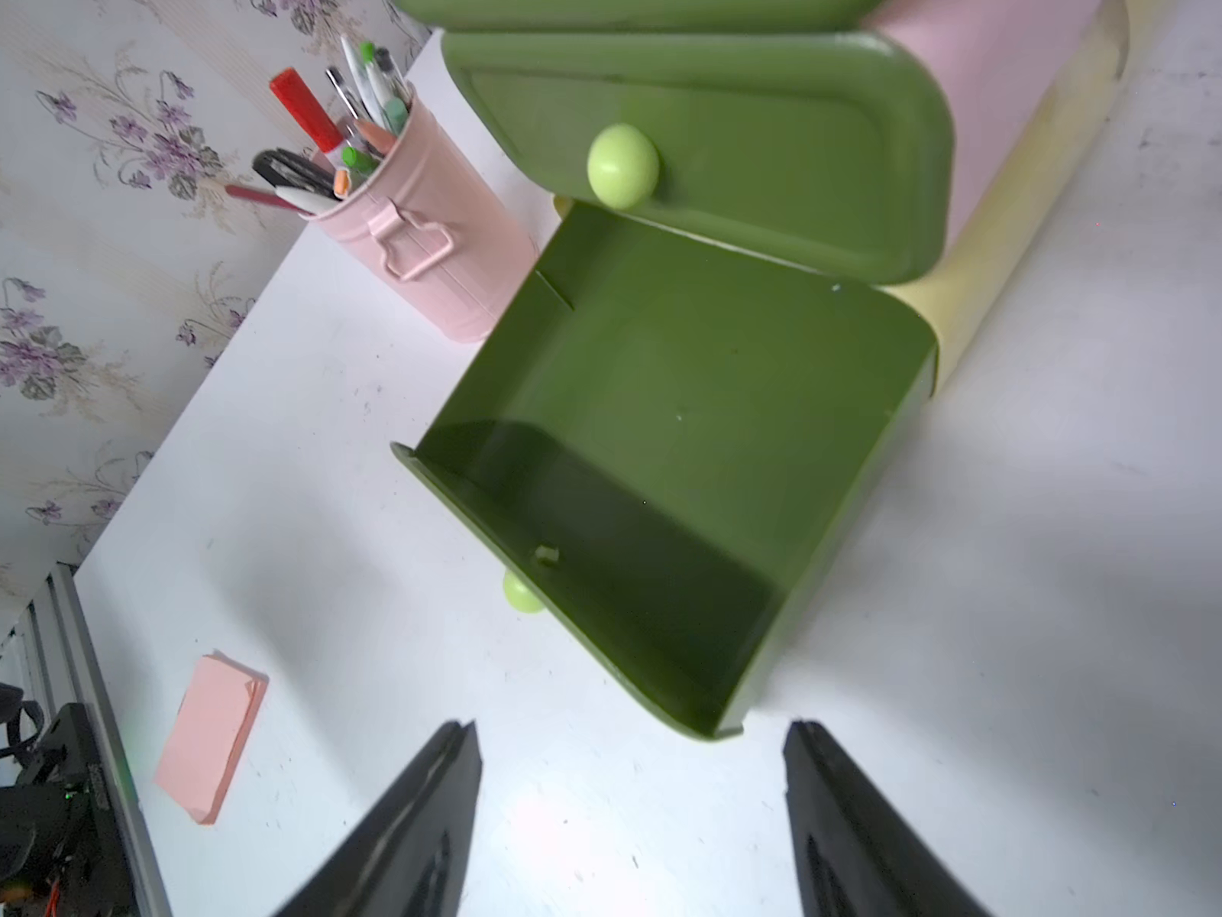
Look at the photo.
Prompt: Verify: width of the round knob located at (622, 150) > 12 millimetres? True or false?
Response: true

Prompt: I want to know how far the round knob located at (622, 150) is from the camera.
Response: about 164 millimetres

